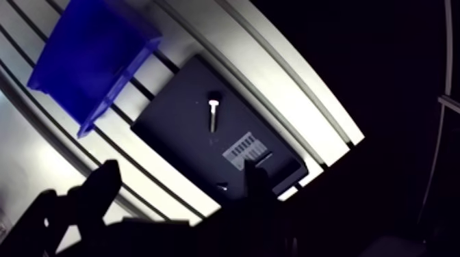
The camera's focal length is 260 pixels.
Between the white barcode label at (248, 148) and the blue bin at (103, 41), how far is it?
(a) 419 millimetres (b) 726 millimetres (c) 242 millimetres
(c) 242 millimetres
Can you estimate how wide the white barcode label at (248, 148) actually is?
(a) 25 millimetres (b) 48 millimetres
(b) 48 millimetres
